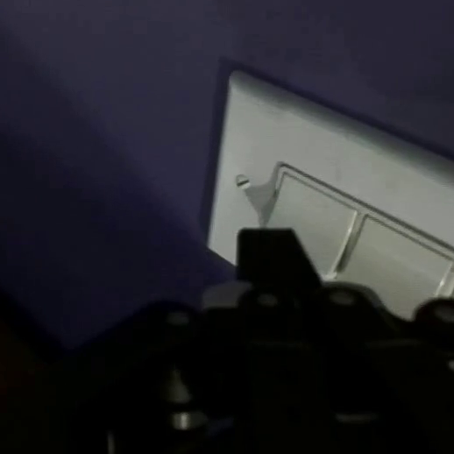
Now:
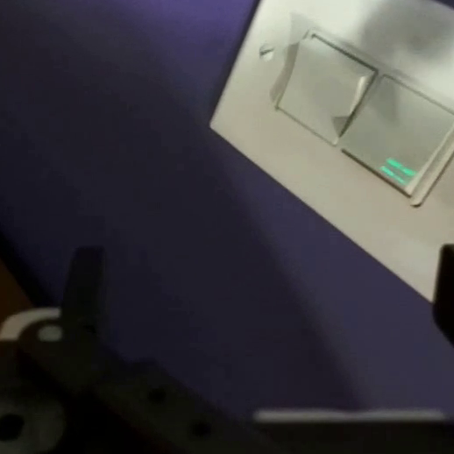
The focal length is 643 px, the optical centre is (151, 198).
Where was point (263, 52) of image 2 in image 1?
[240, 182]
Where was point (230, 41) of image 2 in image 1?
[203, 168]
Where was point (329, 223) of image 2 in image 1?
hidden
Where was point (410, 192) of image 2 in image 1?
hidden
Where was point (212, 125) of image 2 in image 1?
[210, 245]
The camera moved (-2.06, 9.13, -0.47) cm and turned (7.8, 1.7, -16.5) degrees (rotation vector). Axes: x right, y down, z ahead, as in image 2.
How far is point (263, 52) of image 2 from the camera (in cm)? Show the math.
In image 1: (240, 182)
Lens distortion: small
Without the rotation = (240, 182) rotated by (-7.8, -1.7, 16.5) degrees = (210, 292)
Disparity in y = 292 - 52 = 240 px
Pixels from centre = 292 - 198 = 94 px
Depth = (focal length · move down - pixels from centre · move ahead) / disparity = (643 · 9.13 - 94 · (-0.47)) / 240 = (5870.59 - (-44.18)) / 240 = 5914.77 / 240 = 24.6 cm
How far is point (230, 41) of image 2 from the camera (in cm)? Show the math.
In image 1: (203, 168)
Lens distortion: small
Without the rotation = (203, 168) rotated by (-7.8, -1.7, 16.5) degrees = (178, 268)
Disparity in y = 268 - 41 = 227 px
Pixels from centre = 268 - 198 = 70 px
Depth = (focal length · move down - pixels from centre · move ahead) / disparity = (643 · 9.13 - 70 · (-0.47)) / 227 = (5870.59 - (-32.9)) / 227 = 5903.49 / 227 = 26.0 cm
